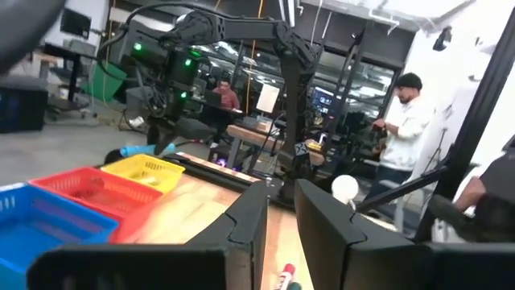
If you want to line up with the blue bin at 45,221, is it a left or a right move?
Left.
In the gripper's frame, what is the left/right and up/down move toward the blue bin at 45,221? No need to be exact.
Left 12 inches, down 6 inches.
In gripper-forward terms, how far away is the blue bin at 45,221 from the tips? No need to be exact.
8 inches.
